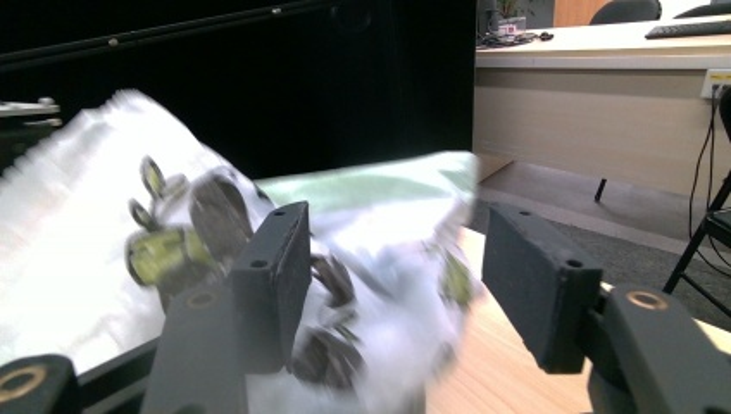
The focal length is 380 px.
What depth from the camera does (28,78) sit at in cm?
98.1

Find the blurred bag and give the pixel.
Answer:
(78,225)

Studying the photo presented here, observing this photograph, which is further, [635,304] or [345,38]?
[345,38]

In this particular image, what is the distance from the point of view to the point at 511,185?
6.790ft

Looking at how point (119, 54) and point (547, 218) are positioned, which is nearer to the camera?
point (119, 54)

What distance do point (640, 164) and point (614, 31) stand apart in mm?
591

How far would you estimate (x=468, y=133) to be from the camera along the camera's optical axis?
1.515 metres

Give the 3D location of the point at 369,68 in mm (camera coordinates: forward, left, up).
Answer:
(1704, -24, 627)

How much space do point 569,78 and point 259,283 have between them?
1.655 m

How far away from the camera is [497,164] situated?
221.5 cm

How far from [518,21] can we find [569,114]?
1.821 ft

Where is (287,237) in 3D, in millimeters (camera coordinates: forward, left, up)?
(90, 19, -8)

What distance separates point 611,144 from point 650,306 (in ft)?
5.375

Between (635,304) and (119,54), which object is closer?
(635,304)

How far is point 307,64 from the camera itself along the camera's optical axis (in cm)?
150.1

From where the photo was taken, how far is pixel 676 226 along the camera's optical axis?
5.015 ft

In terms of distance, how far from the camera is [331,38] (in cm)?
154.2

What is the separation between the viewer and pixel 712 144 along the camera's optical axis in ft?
3.832
